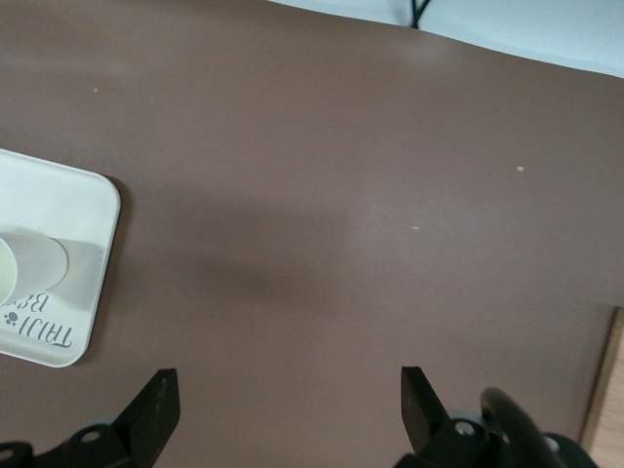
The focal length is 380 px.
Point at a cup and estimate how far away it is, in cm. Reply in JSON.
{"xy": [33, 260], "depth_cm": 36.1}
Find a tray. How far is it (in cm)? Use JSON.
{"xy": [55, 200], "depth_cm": 41.7}
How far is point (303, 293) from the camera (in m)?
0.410
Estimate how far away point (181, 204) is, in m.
0.413
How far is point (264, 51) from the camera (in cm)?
40.5
